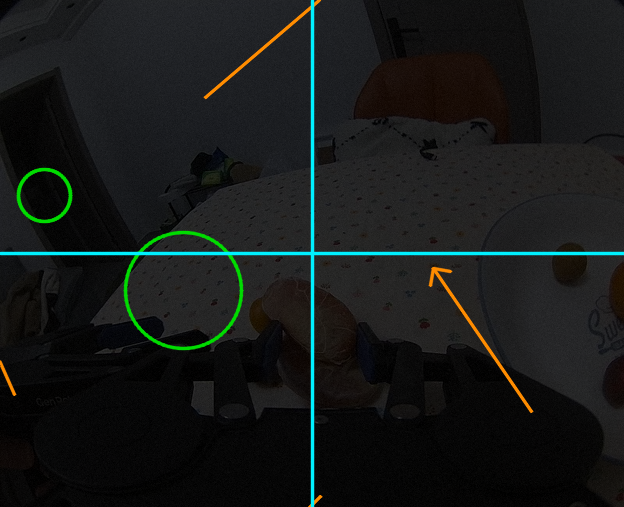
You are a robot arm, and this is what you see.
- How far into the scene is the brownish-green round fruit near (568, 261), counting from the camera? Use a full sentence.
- From where the picture was taken, the brownish-green round fruit near (568, 261) is about 0.4 feet away.
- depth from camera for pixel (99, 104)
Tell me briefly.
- Looking through the camera, pixel (99, 104) is about 5.6 feet away.
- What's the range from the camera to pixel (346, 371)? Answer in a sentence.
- The distance between the camera and pixel (346, 371) comes out to 0.4 feet.
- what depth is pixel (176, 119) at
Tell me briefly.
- Pixel (176, 119) appears at a camera distance of 5.7 feet.
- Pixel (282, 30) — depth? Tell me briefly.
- Pixel (282, 30) lies at roughly 4.1 feet from the camera.
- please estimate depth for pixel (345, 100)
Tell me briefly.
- The photo places pixel (345, 100) at a depth of 4.8 feet.
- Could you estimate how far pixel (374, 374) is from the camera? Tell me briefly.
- The range from the camera to pixel (374, 374) is 0.3 feet.
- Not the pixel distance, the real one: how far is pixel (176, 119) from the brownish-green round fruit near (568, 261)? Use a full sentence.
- In the real scene, pixel (176, 119) and the brownish-green round fruit near (568, 261) are separated by 7.3 feet, point to point.
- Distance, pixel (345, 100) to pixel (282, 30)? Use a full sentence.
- The actual distance between pixel (345, 100) and pixel (282, 30) is close to 1.9 feet.
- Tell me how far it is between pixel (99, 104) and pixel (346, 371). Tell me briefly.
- Pixel (99, 104) and pixel (346, 371) sit about 9.3 feet from each other.
